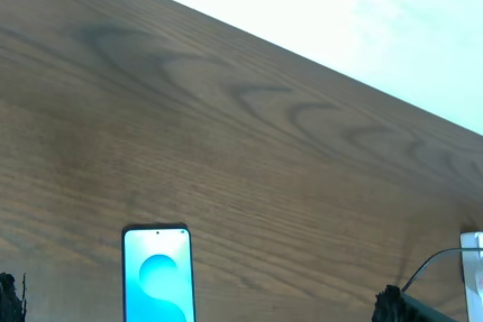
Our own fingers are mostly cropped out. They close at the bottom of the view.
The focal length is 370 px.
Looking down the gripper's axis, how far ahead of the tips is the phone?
The phone: 0.23 meters.

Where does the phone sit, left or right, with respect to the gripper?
Left, that's it.

